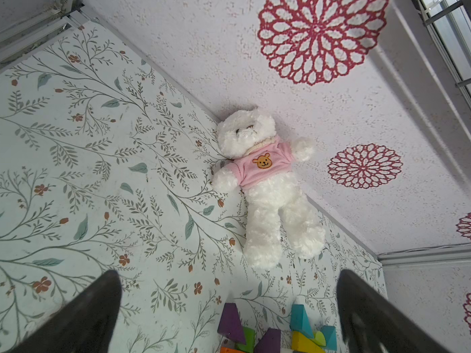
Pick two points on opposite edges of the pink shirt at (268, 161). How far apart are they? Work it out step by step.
Physical span ≈ 12.5 cm
Edges: (237, 179), (290, 149)
Span in pixels = √((290 - 237)² + (179 - 149)²) = 61 px
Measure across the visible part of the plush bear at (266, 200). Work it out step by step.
Physical span ≈ 29.2 cm
Edges: (255, 109), (275, 265)
Span in pixels = √((275 - 255)² + (265 - 109)²) = 157 px
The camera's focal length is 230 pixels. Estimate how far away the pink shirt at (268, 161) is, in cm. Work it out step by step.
Depth = focal length × physical span / span in pixels = 230 × 12.5 / 61 = 47.1 cm
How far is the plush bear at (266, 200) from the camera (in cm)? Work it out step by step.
Depth = focal length × physical span / span in pixels = 230 × 29.2 / 157 = 42.8 cm
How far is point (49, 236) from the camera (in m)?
0.273
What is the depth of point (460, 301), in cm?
66.2
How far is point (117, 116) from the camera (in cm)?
38.8
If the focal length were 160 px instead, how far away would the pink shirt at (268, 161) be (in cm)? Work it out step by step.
Depth = focal length × physical span / span in pixels = 160 × 12.5 / 61 = 32.8 cm
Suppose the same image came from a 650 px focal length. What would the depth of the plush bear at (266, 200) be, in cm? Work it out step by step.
Depth = focal length × physical span / span in pixels = 650 × 29.2 / 157 = 120.9 cm
